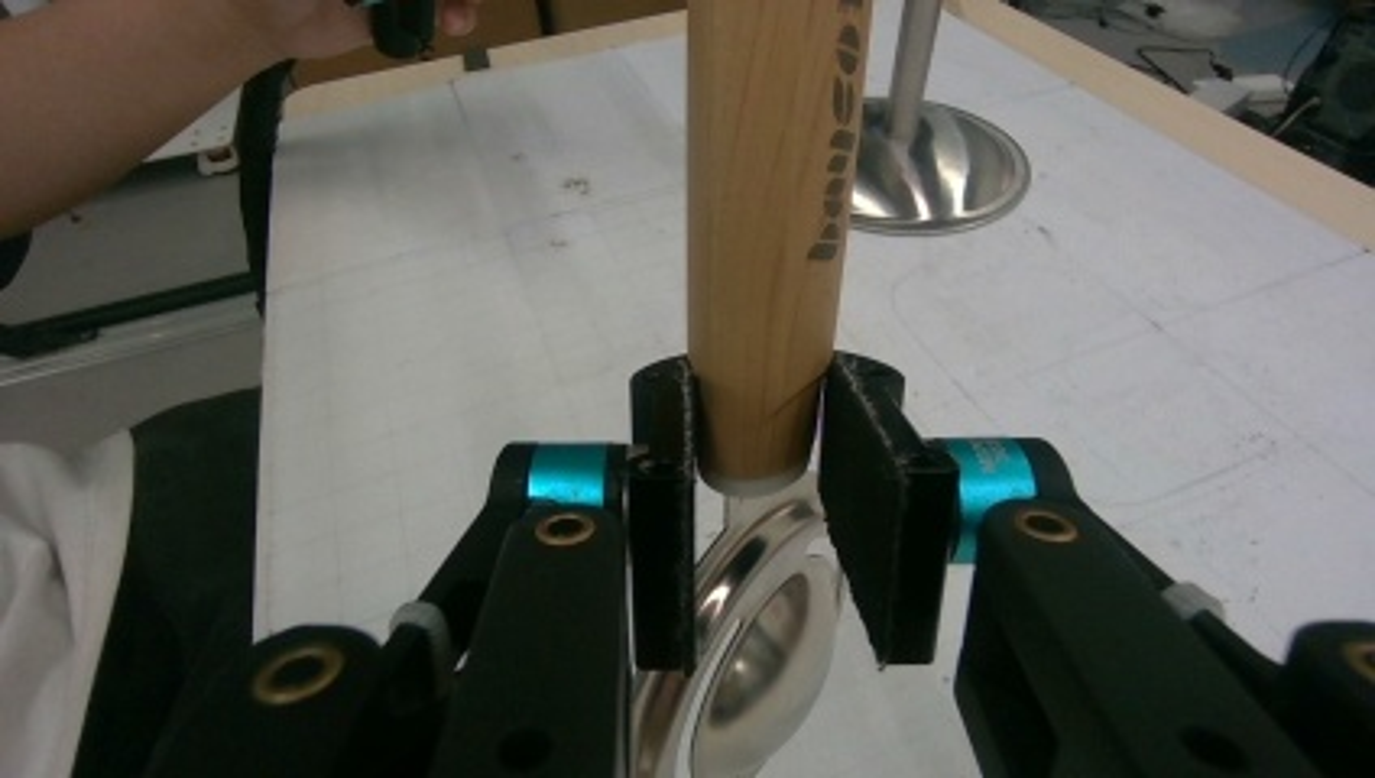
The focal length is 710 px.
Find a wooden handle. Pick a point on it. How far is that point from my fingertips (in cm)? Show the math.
Where the fingertips would meet: at (742, 429), depth ≈ 11.2 cm
Wooden handle: at (776, 50), depth ≈ 8.1 cm
Forward = object depth − fingertip depth = 8.1 − 11.2 = -3.1 cm
Right of the fingertips ≈ 0.2 cm
Down from the fingertips ≈ -4.6 cm
Straight-line distance = √(forward² + right² + down²) = √((-3.1)² + 0.2² + (-4.6)²) = 5.6 cm
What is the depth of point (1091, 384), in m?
0.287
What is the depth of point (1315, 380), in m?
0.282
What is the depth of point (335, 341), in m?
0.324
